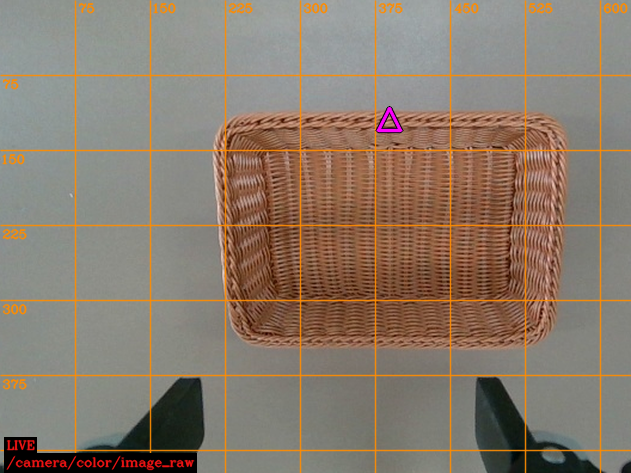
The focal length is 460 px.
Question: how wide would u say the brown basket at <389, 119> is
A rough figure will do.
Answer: 0.24 meters

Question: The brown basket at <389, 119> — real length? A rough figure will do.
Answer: 0.34 meters

